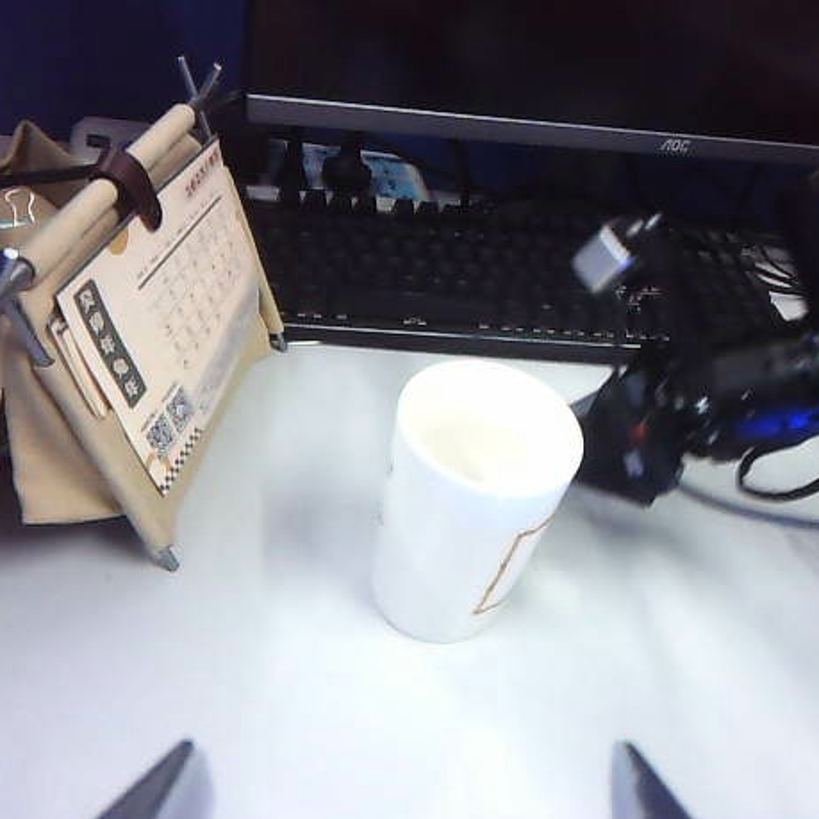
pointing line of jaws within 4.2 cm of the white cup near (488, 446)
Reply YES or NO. NO.
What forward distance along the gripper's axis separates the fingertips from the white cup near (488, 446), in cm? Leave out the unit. 25.1
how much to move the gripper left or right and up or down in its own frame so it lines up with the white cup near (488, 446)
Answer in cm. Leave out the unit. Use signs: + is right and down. 0.8, 10.4
